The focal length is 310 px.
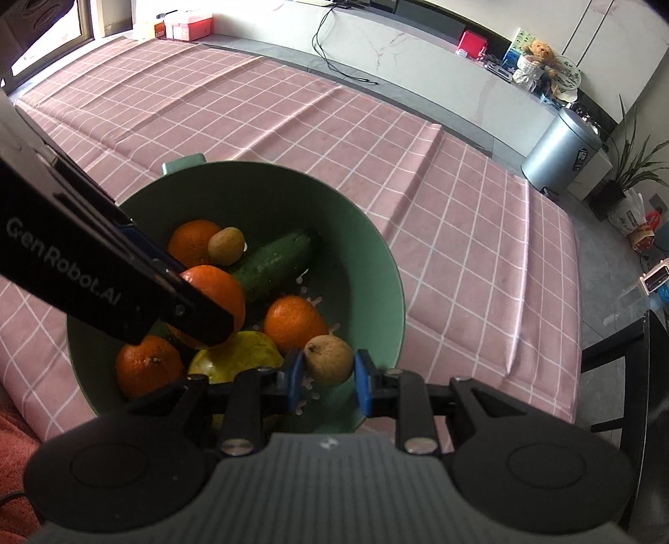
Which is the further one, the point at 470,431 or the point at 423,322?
the point at 423,322

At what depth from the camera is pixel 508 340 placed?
0.267 meters

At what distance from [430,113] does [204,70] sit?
3.884 feet

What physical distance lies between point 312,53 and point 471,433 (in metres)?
1.861

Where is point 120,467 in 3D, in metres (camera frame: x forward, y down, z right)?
(0.042, 0.036, -0.040)

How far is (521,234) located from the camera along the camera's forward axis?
0.349m

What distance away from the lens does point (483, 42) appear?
1.067m

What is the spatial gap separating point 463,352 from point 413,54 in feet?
4.999

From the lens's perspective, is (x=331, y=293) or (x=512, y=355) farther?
(x=512, y=355)

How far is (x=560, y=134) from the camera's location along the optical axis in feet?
3.111

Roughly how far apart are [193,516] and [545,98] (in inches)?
70.84

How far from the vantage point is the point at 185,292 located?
10.6cm

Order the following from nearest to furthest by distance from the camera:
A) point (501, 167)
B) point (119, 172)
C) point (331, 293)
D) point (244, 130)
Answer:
point (331, 293) → point (119, 172) → point (244, 130) → point (501, 167)

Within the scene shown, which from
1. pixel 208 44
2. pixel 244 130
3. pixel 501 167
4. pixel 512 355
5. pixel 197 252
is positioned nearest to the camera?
pixel 197 252

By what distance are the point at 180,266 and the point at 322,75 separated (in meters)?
1.493

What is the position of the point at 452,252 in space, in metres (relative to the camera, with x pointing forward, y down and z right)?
(0.306, -0.030, 0.126)

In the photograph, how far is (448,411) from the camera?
85 millimetres

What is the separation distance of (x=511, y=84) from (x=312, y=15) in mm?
1061

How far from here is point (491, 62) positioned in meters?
1.145

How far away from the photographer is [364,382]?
0.104 meters

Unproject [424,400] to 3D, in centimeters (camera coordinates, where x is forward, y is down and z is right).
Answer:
(7.7, 3.2, 2.5)

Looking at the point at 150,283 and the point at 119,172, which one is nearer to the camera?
the point at 150,283

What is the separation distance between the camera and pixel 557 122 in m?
0.957
